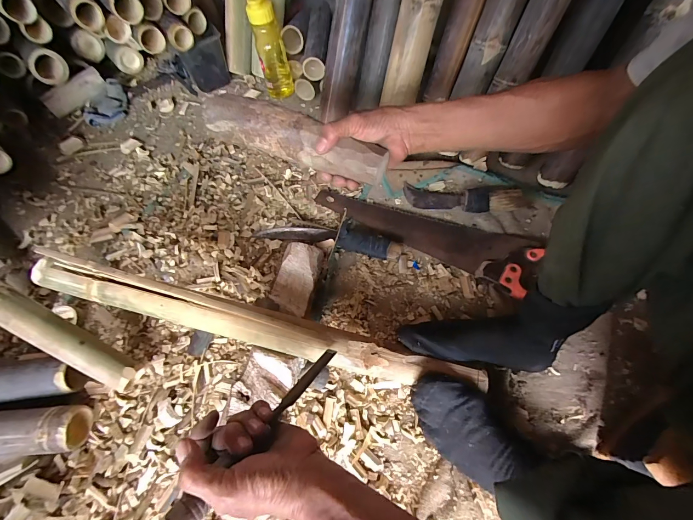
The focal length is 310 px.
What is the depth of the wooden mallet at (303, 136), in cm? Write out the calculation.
Endpoints: (202, 105), (386, 167)
True size: about 25.9 cm
Size in the image = sqrt((386 - 202)^2 + (167 - 105)^2) = 194 px
Distance = focal length * true size / size in the image = 310 * 25.9 / 194 = 41.4 cm
